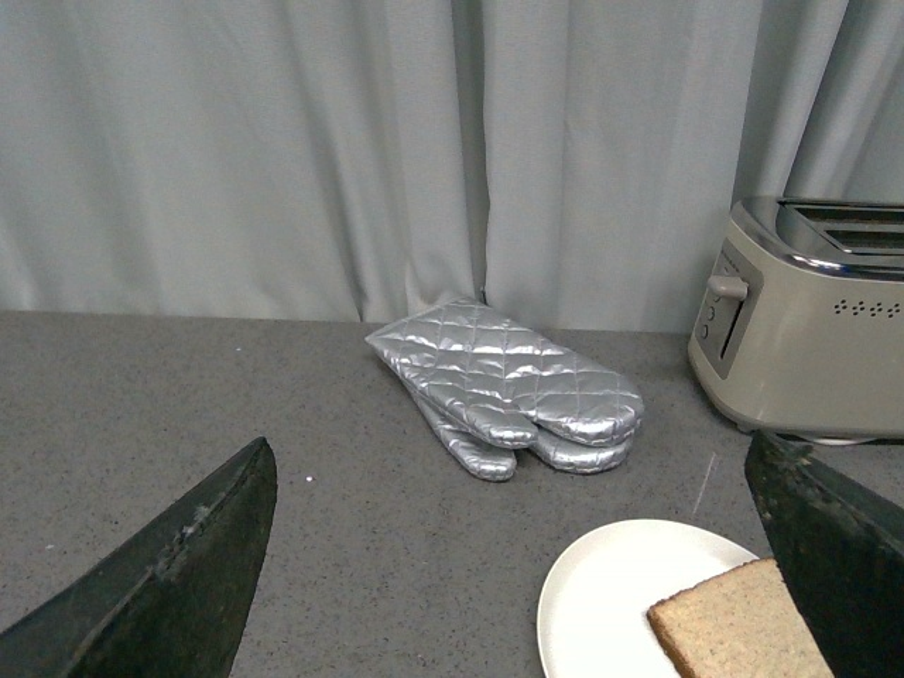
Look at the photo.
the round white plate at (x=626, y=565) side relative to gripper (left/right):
right
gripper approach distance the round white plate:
0.195m
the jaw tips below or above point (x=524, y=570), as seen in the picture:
above
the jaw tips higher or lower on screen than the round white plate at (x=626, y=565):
higher
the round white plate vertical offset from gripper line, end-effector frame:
0.275m down
